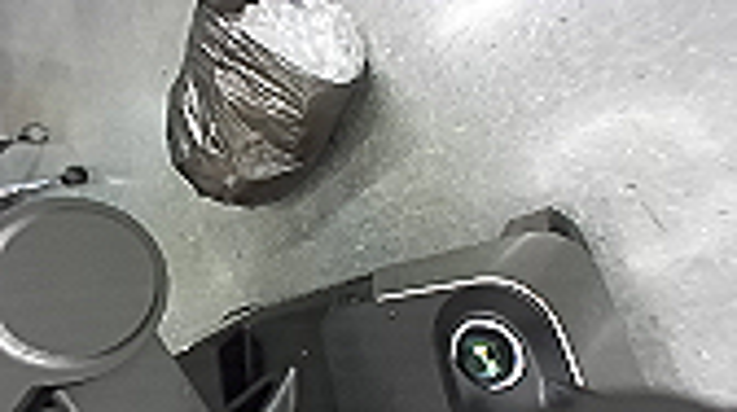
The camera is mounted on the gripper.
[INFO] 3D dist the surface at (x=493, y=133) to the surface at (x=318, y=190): 13 inches
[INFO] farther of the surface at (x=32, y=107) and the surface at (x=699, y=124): the surface at (x=32, y=107)
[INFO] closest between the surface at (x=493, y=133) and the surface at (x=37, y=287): the surface at (x=37, y=287)
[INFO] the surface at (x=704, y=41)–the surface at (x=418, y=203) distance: 15 inches
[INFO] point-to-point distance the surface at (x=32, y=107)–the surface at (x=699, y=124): 78 inches
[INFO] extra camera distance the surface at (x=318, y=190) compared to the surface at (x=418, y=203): 5 inches
